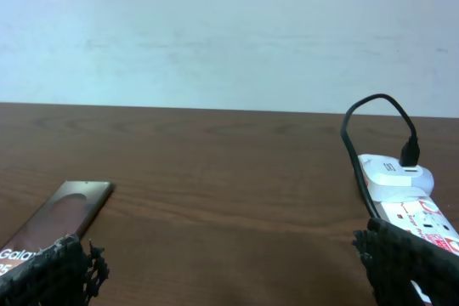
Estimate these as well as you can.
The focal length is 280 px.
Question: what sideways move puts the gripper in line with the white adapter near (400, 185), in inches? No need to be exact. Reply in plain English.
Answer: To line the gripper up with the white adapter near (400, 185), it needs to move 8 inches to the right.

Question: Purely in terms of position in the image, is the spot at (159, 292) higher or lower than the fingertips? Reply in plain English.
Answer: In the image, the spot at (159, 292) appears lower than the fingertips.

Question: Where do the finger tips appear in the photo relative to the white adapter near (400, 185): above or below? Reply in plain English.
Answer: The finger tips appear below the white adapter near (400, 185) in the photo.

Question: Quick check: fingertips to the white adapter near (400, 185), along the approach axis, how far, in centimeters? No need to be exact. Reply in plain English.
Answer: Projected onto the approach axis, the distance from the fingertips to the white adapter near (400, 185) comes to 18 centimeters.

